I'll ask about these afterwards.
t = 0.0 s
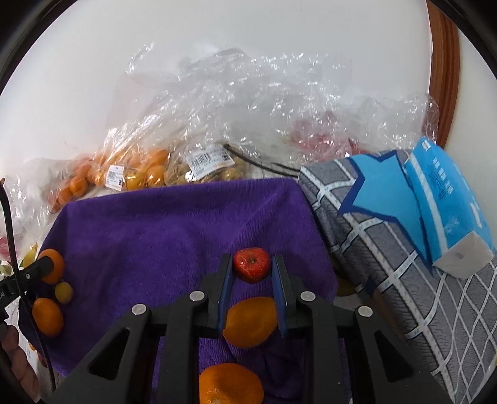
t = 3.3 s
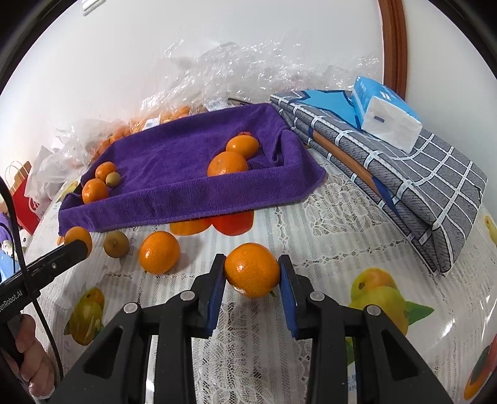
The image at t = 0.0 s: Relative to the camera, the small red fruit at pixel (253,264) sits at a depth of 4.3 inches.
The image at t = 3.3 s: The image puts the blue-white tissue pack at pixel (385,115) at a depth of 7.0 inches.
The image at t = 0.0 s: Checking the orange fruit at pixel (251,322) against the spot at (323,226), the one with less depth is the orange fruit at pixel (251,322).
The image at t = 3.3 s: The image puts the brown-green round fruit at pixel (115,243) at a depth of 5.7 inches.
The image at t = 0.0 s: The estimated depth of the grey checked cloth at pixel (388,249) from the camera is 4.2 inches.
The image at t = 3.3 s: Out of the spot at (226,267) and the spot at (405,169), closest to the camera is the spot at (226,267).
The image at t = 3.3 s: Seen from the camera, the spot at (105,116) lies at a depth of 15.9 inches.
